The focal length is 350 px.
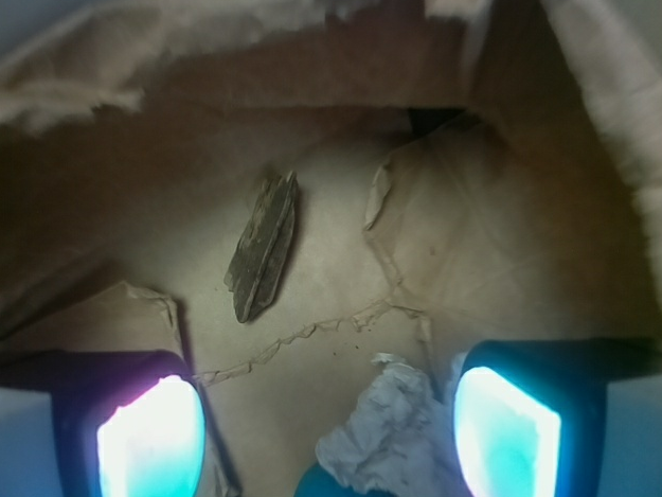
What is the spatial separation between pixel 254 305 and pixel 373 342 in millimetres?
57

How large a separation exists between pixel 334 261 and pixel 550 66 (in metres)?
0.113

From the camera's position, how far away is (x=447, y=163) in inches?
6.49

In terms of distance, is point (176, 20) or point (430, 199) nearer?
point (176, 20)

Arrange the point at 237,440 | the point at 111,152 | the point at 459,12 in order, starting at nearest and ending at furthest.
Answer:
the point at 459,12 < the point at 111,152 < the point at 237,440

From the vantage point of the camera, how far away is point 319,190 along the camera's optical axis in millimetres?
170

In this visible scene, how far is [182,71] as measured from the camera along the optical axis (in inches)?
3.57

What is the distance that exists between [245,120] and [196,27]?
0.066 metres

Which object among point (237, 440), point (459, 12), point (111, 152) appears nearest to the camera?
point (459, 12)

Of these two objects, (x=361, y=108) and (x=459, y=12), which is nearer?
(x=459, y=12)

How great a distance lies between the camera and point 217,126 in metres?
0.143

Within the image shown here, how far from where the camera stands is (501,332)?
0.522 feet

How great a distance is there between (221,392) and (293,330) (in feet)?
0.141

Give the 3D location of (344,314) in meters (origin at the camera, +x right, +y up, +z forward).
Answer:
(0.006, -0.030, 0.163)

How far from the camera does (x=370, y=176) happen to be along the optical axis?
170 mm

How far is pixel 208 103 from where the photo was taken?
12.2 cm

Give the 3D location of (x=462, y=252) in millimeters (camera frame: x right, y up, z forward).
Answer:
(61, -2, 164)

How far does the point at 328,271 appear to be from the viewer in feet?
0.544

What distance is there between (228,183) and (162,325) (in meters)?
0.073

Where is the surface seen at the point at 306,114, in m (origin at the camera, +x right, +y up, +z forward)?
(-0.011, 0.059, 0.154)

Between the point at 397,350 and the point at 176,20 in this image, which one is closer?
the point at 176,20

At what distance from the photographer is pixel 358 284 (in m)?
0.165
